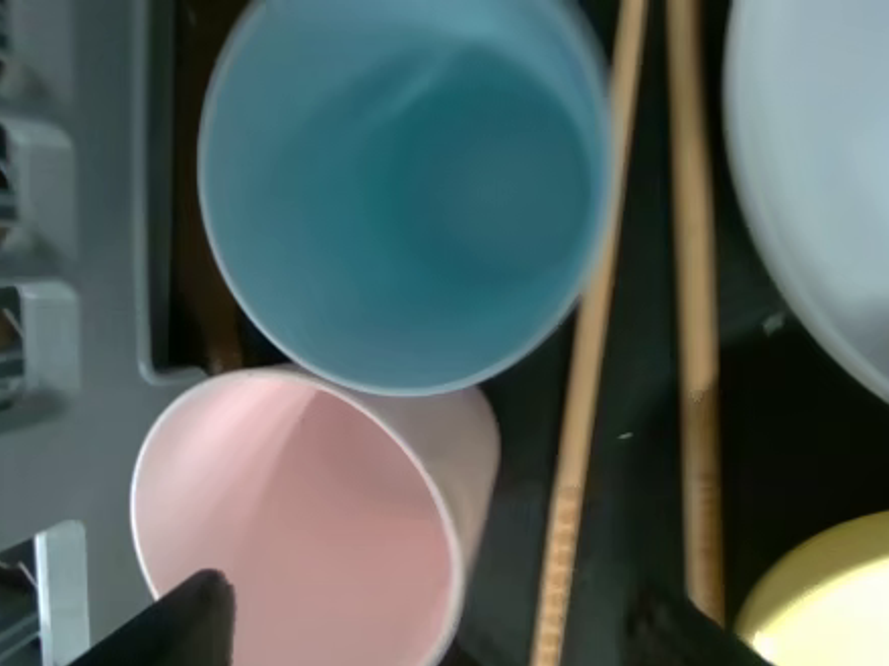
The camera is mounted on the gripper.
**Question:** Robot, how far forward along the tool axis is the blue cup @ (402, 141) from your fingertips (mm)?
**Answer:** 107 mm.

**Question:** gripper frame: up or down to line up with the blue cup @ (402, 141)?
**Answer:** Up.

